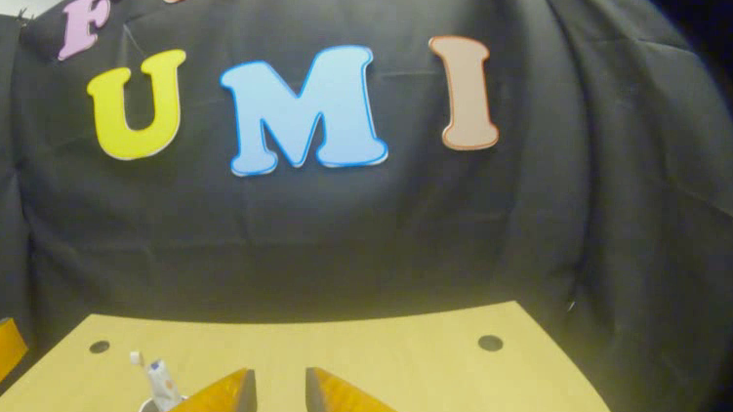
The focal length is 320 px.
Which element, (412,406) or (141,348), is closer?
(412,406)

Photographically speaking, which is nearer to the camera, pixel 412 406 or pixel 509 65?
pixel 412 406

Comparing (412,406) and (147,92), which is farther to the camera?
(147,92)

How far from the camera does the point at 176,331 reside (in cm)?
56.4

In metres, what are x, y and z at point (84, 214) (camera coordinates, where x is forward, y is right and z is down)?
(0.615, -0.778, 0.001)

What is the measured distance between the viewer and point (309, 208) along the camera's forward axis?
0.708 meters

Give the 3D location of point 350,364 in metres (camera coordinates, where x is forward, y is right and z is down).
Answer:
(0.509, -0.014, 0.327)

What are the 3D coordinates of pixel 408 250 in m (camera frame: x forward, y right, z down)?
(0.766, 0.107, 0.121)

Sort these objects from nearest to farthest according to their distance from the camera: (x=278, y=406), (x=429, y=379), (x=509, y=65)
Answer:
(x=278, y=406) → (x=429, y=379) → (x=509, y=65)

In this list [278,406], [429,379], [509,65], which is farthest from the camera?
[509,65]

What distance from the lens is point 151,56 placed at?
582mm

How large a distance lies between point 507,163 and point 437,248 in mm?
314

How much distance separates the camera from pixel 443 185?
73.8 centimetres

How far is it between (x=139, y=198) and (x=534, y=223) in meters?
1.065

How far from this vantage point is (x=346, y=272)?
75.4 centimetres

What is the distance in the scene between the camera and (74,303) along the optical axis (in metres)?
0.595

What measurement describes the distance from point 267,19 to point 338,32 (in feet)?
0.565

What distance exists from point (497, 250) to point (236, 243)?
0.691 m

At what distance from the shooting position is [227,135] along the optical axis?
65.7 cm

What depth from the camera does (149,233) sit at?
2.225ft

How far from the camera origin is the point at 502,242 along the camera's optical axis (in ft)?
2.649

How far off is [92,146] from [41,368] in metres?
0.678

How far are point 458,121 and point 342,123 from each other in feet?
0.916
